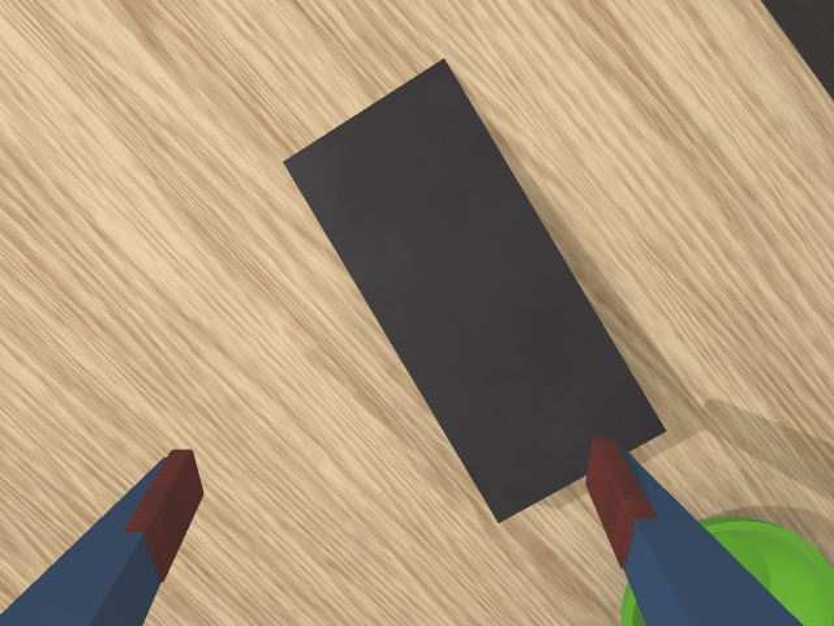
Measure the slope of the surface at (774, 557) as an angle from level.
40 degrees

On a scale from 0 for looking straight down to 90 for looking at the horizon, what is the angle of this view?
10 degrees

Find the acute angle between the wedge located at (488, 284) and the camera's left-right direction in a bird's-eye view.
59 degrees

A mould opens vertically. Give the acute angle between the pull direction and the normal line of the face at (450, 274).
8 degrees

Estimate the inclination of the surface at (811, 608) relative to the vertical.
30 degrees

